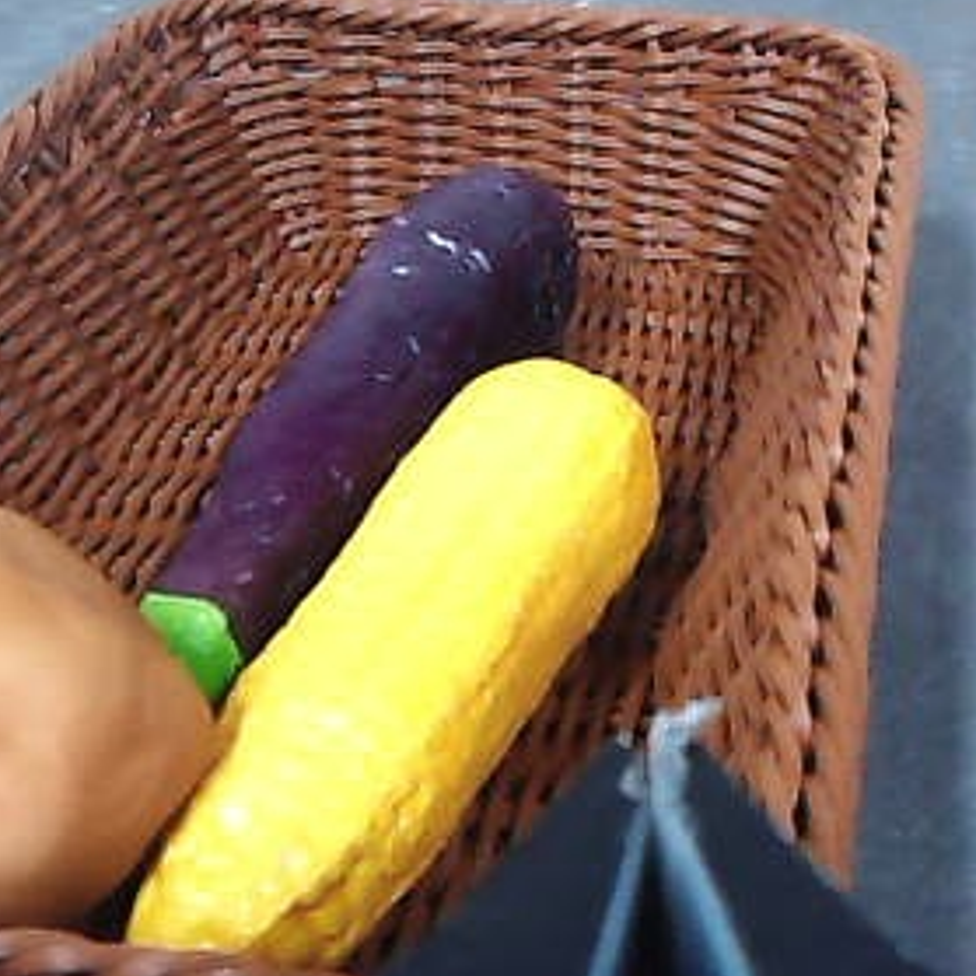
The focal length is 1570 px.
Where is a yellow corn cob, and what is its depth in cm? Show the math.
Location: (376, 715)
Edges: (299, 609), (501, 748)
Size in the image = √((501 − 299)² + (748 − 609)²) = 245 px
Actual size ≈ 3.7 cm
Distance from the camera = focal length × actual size ÷ size in the image = 1570 × 3.7 ÷ 245 = 23.7 cm
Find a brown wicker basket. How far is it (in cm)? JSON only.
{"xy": [50, 341], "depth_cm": 32.5}
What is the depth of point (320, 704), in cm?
21.9
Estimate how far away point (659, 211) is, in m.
0.393
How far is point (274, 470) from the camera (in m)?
0.274
